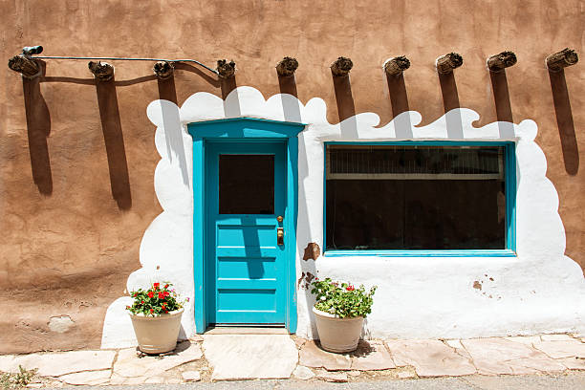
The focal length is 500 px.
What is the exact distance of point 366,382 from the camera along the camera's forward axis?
4203 mm

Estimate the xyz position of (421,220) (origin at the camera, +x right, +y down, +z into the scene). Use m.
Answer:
(1.37, 0.27, 5.36)

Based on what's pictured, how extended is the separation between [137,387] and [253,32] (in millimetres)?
3486

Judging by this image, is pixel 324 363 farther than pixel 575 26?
No

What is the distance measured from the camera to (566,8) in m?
5.32

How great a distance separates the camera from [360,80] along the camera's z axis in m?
5.12

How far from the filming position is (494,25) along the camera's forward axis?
5258 millimetres

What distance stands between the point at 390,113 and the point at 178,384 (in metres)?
3.25

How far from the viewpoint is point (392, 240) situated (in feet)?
17.5

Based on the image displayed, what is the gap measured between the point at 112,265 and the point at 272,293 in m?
1.64

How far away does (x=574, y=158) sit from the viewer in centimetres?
525

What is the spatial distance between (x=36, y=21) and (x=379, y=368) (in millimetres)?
4656

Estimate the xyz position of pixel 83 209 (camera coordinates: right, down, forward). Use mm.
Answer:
(-2062, 146, 4957)

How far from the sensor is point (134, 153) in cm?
498

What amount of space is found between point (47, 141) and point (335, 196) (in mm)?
2925

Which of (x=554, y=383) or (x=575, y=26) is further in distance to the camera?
(x=575, y=26)

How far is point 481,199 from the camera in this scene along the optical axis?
5.39 meters

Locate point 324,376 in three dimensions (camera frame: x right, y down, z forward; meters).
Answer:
(0.27, 1.55, 4.29)

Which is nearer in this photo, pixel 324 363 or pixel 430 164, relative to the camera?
pixel 324 363

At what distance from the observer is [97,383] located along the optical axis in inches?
164

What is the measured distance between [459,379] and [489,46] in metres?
3.33
